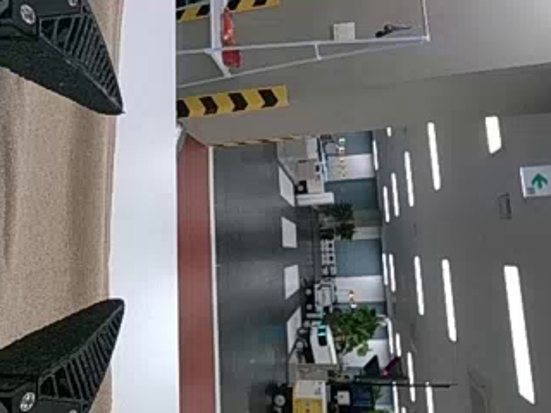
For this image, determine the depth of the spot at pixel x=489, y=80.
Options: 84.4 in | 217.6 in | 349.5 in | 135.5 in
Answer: 84.4 in
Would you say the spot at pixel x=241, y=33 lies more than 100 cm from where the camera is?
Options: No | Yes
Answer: Yes
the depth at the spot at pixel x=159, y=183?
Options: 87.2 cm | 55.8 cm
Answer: 55.8 cm
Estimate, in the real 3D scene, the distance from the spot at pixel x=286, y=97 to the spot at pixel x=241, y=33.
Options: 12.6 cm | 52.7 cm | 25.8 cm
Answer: 52.7 cm
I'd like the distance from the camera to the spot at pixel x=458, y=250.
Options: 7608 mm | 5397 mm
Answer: 5397 mm
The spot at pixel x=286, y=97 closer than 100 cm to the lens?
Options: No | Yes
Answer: No
